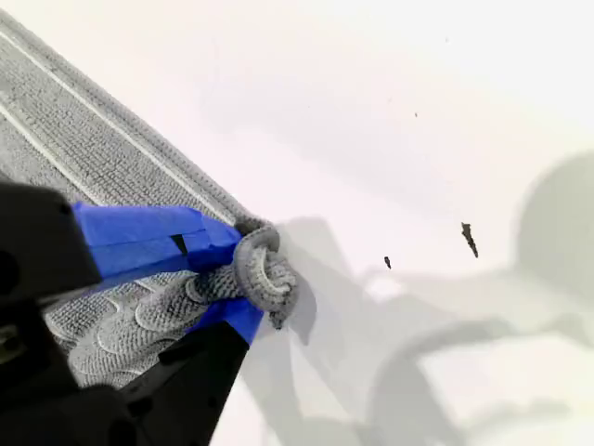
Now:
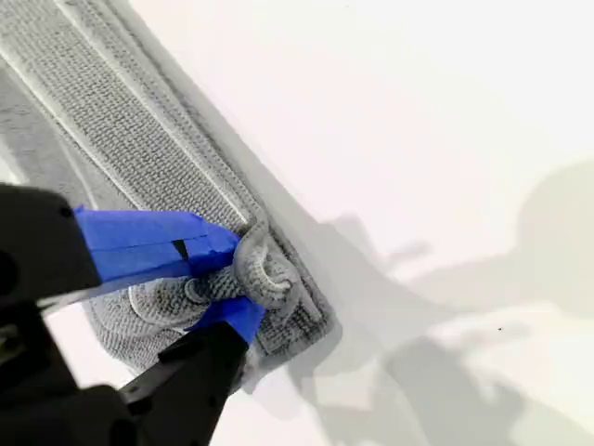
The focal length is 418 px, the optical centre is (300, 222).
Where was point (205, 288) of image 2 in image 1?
moved
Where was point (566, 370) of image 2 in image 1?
out of view
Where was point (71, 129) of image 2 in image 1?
out of view
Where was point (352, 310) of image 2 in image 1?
out of view
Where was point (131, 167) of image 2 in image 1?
out of view
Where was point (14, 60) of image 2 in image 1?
out of view
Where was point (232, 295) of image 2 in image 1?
moved
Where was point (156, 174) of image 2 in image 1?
out of view
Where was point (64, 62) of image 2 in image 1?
out of view
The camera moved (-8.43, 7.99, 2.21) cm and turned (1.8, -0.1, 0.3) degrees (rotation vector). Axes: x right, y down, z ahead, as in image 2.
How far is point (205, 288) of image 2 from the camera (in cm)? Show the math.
Same point in image 1: it moved, so can't triangulate
Depth by eye ≈ 13.2 cm
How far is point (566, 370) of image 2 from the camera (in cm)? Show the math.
Same point in image 1: out of view, so can't triangulate
Depth by eye ≈ 14.4 cm
